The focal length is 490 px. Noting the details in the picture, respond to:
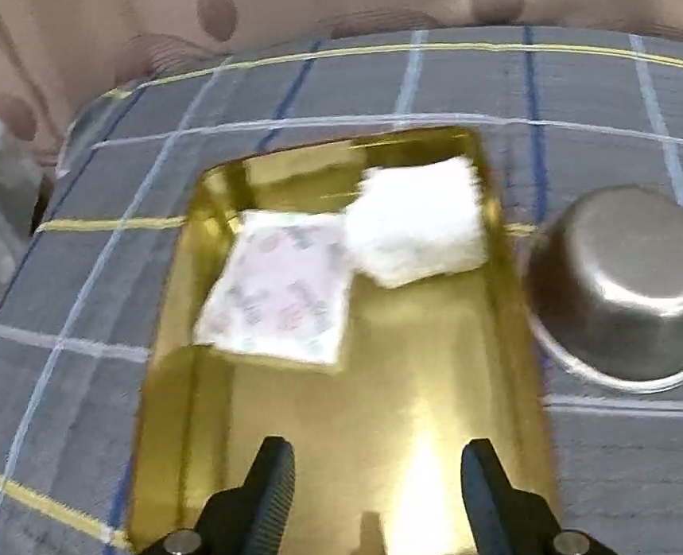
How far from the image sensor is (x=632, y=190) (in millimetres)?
232

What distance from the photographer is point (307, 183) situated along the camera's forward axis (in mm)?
314

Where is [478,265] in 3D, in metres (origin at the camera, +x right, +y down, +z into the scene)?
(0.075, -0.007, 0.262)

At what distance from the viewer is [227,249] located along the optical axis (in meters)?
0.31

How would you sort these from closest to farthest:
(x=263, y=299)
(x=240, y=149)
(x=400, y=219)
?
(x=400, y=219) → (x=263, y=299) → (x=240, y=149)

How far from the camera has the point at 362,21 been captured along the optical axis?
0.45m

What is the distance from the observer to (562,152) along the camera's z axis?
313 millimetres

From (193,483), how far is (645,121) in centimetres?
40.2

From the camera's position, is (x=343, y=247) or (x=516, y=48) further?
(x=516, y=48)

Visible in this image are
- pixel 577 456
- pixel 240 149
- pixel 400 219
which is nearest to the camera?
pixel 577 456

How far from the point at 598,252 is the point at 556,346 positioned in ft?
0.17

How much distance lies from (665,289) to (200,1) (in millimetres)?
504

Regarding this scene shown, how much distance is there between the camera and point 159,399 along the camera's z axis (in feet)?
0.72

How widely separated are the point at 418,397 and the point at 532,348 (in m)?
0.07

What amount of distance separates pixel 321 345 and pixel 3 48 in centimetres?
49.5

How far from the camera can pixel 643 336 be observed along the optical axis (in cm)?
20.0

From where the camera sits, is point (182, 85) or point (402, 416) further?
point (182, 85)

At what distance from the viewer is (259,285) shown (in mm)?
279

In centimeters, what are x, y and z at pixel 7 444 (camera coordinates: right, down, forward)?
(-23.4, 10.9, 26.5)

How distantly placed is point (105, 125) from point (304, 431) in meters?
0.43

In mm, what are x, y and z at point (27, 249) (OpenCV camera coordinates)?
(-293, -32, 386)

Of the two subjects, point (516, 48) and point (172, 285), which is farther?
point (516, 48)

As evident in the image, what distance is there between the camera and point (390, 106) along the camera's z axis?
377 millimetres
